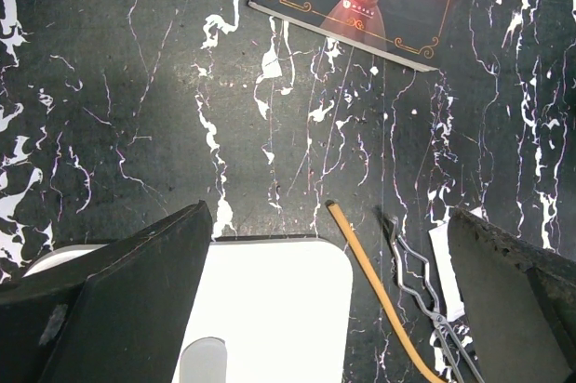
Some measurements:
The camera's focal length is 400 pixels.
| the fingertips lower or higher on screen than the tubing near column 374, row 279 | higher |
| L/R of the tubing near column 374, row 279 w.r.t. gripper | right |
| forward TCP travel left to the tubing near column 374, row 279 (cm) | 5.5 |
